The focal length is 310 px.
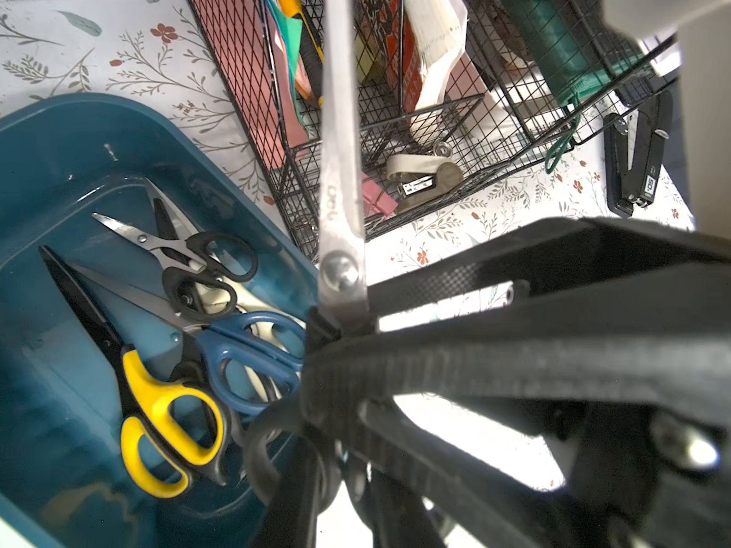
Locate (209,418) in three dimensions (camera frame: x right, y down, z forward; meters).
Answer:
(-0.099, 0.086, 0.187)

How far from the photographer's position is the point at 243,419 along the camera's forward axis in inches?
7.85

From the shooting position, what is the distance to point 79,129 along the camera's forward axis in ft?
0.549

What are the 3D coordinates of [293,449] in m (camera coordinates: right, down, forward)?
(-0.020, 0.045, 0.083)

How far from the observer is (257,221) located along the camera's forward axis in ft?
0.602

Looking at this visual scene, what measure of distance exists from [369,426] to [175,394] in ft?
0.532

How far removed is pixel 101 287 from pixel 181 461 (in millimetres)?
119

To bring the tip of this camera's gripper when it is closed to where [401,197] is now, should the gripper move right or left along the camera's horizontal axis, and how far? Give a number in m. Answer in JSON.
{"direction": "right", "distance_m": 0.039}

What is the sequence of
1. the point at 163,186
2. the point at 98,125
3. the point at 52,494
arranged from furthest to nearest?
the point at 163,186, the point at 98,125, the point at 52,494

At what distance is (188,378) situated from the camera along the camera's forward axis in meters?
0.186

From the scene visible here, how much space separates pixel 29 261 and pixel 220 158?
5.57 inches

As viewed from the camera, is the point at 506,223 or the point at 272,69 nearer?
the point at 272,69

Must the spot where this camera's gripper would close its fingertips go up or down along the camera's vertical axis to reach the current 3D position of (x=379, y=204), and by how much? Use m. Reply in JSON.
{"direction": "up", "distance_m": 0.103}

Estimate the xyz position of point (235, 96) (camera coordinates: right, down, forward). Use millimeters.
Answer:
(-110, -141, 251)

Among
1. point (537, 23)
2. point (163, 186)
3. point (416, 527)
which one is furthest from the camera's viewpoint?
point (537, 23)

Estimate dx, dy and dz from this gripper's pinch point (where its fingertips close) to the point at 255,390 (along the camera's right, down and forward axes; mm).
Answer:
(-71, 27, 117)

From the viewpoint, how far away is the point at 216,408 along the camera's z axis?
17.7cm

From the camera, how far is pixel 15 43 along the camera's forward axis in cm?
20.4

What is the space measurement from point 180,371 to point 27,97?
0.708 feet

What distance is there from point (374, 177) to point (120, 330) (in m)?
0.229

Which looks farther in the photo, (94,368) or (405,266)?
(405,266)

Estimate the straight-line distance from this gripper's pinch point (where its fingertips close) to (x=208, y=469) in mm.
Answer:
129

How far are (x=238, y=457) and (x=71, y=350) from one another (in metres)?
0.123

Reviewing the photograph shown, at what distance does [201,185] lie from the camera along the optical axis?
0.636ft

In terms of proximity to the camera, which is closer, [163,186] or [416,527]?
[416,527]

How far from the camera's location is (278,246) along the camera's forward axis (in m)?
0.191

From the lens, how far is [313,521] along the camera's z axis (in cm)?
6.7
